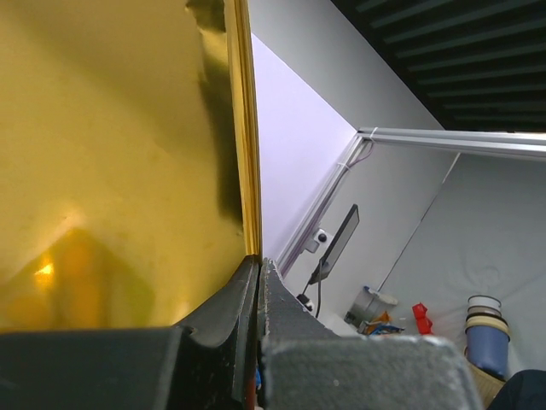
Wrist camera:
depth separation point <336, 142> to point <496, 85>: 4.5 feet
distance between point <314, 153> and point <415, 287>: 7.9 feet
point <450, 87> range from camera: 8.4 feet
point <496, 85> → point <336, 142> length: 6.7 feet
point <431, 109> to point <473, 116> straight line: 1.2 feet
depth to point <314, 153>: 2.9 feet
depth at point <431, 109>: 9.6 feet
